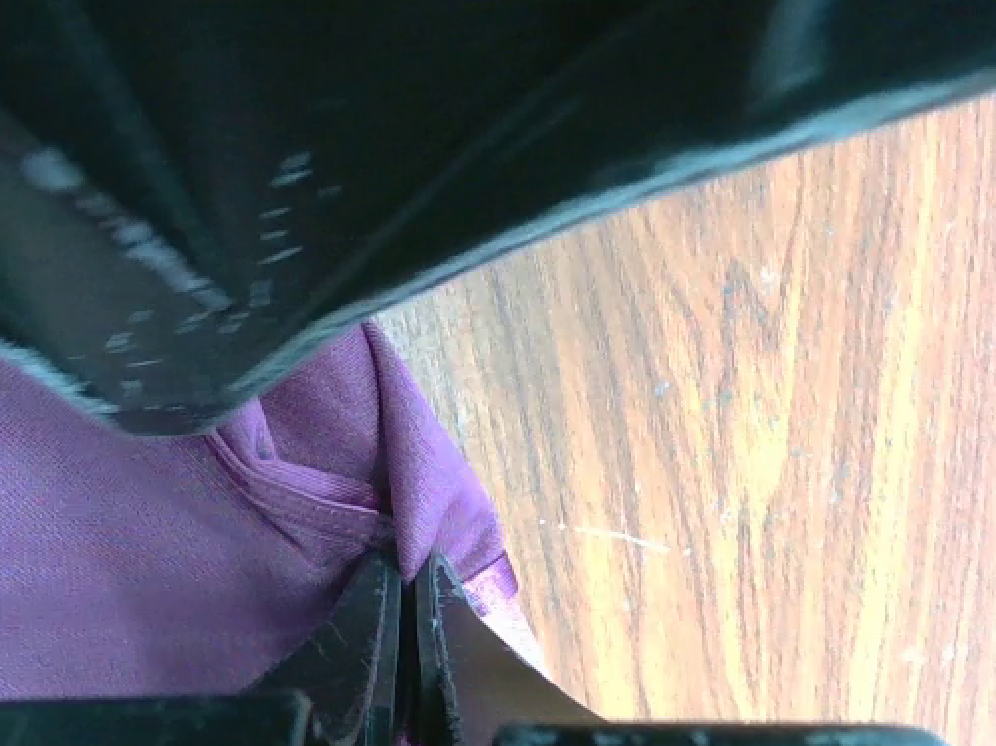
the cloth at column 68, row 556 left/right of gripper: Left
